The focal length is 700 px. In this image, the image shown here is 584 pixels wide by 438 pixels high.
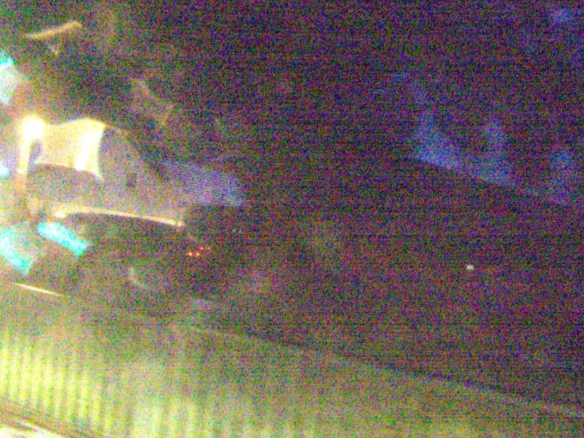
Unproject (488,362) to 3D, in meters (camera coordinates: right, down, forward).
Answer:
(2.02, 1.43, 6.93)

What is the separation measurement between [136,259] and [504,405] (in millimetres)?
5175

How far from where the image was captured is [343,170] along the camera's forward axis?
9.43m

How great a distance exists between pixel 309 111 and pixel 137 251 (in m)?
2.78

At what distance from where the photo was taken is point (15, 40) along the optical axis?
644 centimetres

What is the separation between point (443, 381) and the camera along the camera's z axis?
6092 mm

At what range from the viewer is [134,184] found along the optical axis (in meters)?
48.9

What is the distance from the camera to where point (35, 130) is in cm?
674

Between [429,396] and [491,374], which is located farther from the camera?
[491,374]

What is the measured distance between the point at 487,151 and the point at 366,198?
2724 millimetres

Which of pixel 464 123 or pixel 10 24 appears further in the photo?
pixel 464 123

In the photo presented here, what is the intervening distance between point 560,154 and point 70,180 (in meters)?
43.5

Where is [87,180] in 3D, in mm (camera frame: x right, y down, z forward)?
(-12344, -2109, 47397)

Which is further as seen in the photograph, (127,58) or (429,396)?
(127,58)

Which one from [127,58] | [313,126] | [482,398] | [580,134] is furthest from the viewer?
[313,126]

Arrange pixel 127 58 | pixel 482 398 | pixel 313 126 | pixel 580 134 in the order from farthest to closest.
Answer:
pixel 313 126 → pixel 127 58 → pixel 482 398 → pixel 580 134

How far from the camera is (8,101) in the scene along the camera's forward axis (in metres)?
6.35

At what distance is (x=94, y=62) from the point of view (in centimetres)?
693

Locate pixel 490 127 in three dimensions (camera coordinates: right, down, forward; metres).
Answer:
(1.96, -0.89, 6.76)

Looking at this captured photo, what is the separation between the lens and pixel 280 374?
7.98 meters

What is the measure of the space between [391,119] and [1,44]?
5.18 meters

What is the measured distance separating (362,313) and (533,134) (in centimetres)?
237

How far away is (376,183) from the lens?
9033 mm
